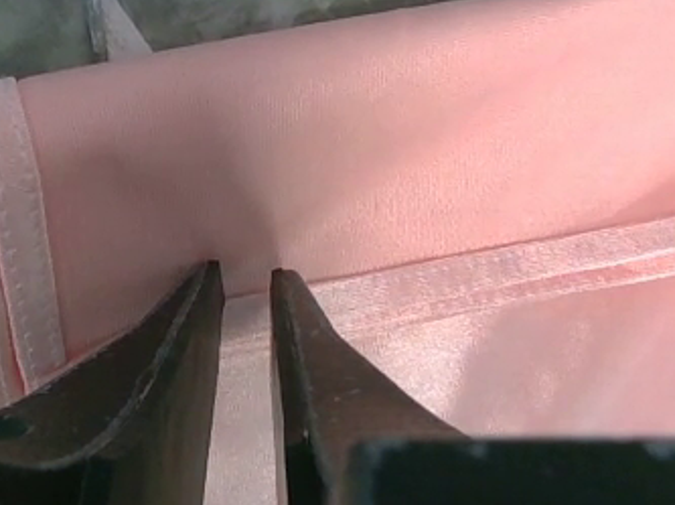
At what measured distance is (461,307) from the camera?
0.586ft

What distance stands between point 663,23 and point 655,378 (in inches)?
3.97

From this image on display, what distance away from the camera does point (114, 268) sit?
0.450ft

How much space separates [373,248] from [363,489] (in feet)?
0.431

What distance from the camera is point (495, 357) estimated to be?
0.640ft

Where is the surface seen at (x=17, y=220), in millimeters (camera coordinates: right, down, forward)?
(-51, -5, 122)

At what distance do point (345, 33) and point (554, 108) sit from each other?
0.049 meters

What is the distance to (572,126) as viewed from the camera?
0.167 m

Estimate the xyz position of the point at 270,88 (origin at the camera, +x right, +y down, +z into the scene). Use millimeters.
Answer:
(-12, -29, 137)

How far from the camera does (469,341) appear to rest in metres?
0.189

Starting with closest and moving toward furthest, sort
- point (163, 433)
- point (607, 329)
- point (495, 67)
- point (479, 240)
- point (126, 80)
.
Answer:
point (163, 433), point (126, 80), point (495, 67), point (479, 240), point (607, 329)

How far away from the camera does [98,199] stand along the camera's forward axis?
130 mm

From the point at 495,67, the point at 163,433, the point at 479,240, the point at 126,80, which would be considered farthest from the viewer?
the point at 479,240

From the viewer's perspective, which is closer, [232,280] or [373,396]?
[373,396]

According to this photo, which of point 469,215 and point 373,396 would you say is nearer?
point 373,396

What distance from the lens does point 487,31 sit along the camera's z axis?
0.490 ft

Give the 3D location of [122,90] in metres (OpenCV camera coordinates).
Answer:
(-0.035, -0.026, 0.126)

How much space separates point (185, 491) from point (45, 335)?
0.146 feet

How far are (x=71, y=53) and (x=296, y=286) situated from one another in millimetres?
53

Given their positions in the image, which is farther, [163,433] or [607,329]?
[607,329]

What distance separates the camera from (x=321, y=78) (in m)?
0.140

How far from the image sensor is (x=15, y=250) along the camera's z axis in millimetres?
123
